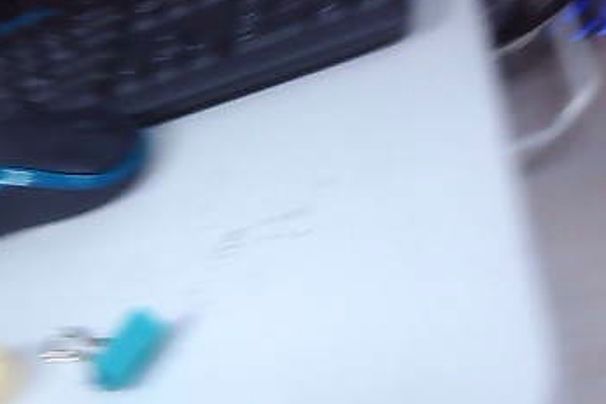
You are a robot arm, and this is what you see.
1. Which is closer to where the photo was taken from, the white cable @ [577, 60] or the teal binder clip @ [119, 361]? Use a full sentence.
Of the white cable @ [577, 60] and the teal binder clip @ [119, 361], nearest the camera position is the teal binder clip.
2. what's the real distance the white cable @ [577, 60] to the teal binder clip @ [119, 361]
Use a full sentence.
In the real scene, the white cable @ [577, 60] and the teal binder clip @ [119, 361] are separated by 0.244m, point to point.
